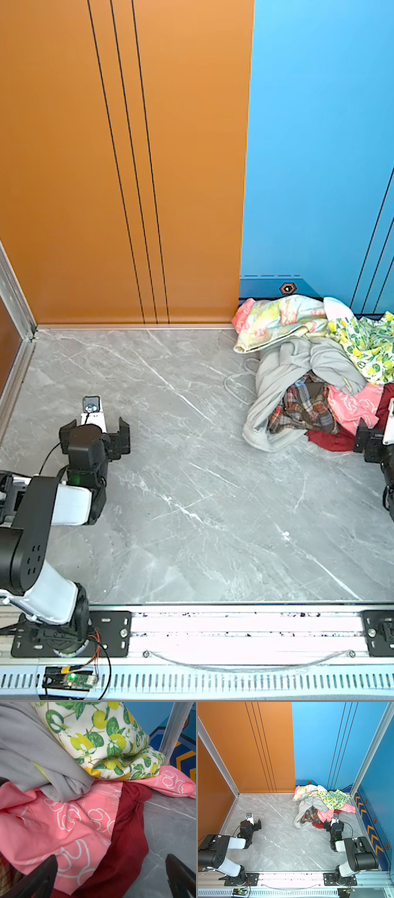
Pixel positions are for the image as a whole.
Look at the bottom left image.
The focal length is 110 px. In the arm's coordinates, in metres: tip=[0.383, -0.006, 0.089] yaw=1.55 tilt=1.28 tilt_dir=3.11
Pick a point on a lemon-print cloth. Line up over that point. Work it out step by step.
Lemon-print cloth: pixel (102, 735)
Going straight down, the gripper lands at: (108, 878)
Gap right in the image ≈ -0.011 m
Gap up in the image ≈ 0.113 m
Image right, in the arm's axes = (cos(yaw), sin(yaw)) = (cos(1.55), sin(1.55)) = (0.021, 1.000)
Image up, in the arm's axes = (-sin(yaw), cos(yaw)) = (-1.000, 0.021)
Move = gap right × image right + gap up × image up = -0.011 × (0.021, 1.000) + 0.113 × (-1.000, 0.021) = (-0.113, -0.009) m
New position = tip + move = (0.383, -0.006) + (-0.113, -0.009) = (0.270, -0.015) m
Distance to move = √((-0.113)² + (-0.009)²) = 0.113 m
Lined up before the move (within 0.02 m)? 0.113 ≥ 0.02, so no
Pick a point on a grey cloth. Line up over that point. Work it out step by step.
Grey cloth: pixel (9, 752)
Going straight down, the gripper lands at: (108, 878)
Gap right in the image ≈ -0.117 m
Gap up in the image ≈ 0.091 m
Image right, in the arm's axes = (cos(yaw), sin(yaw)) = (cos(1.55), sin(1.55)) = (0.021, 1.000)
Image up, in the arm's axes = (-sin(yaw), cos(yaw)) = (-1.000, 0.021)
Move = gap right × image right + gap up × image up = -0.117 × (0.021, 1.000) + 0.091 × (-1.000, 0.021) = (-0.093, -0.115) m
New position = tip + move = (0.383, -0.006) + (-0.093, -0.115) = (0.290, -0.121) m
Distance to move = √((-0.093)² + (-0.115)²) = 0.148 m
Lined up before the move (within 0.02 m)? 0.148 ≥ 0.02, so no
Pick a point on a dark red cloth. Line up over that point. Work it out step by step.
Dark red cloth: pixel (127, 837)
Going straight down, the gripper lands at: (108, 878)
Gap right in the image ≈ 0.026 m
Gap up in the image ≈ 0.042 m
Image right, in the arm's axes = (cos(yaw), sin(yaw)) = (cos(1.55), sin(1.55)) = (0.021, 1.000)
Image up, in the arm's axes = (-sin(yaw), cos(yaw)) = (-1.000, 0.021)
Move = gap right × image right + gap up × image up = 0.026 × (0.021, 1.000) + 0.042 × (-1.000, 0.021) = (-0.041, 0.027) m
New position = tip + move = (0.383, -0.006) + (-0.041, 0.027) = (0.342, 0.021) m
Distance to move = √((-0.041)² + 0.027²) = 0.049 m
Lined up before the move (within 0.02 m)? 0.049 ≥ 0.02, so no
